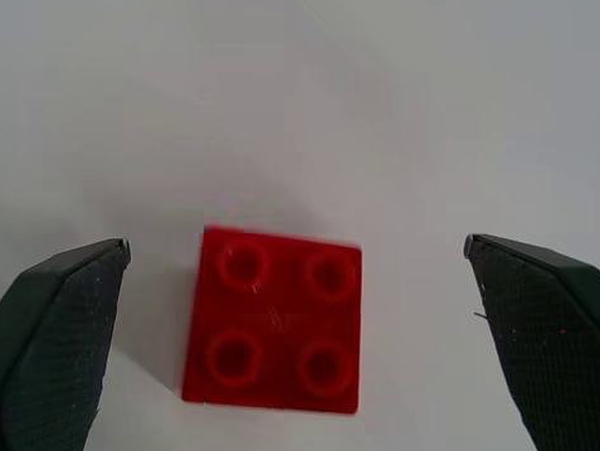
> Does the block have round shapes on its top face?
Yes, the block has round shapes on its top face.
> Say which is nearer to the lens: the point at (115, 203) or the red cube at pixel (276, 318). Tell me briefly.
The red cube at pixel (276, 318) is in front.
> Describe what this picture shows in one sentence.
A red block with four round studs sits on a plain pale surface, with a dark gripper finger at each side of the view.
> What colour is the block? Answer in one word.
Red
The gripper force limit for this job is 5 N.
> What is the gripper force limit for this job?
The gripper force limit is 5 N.
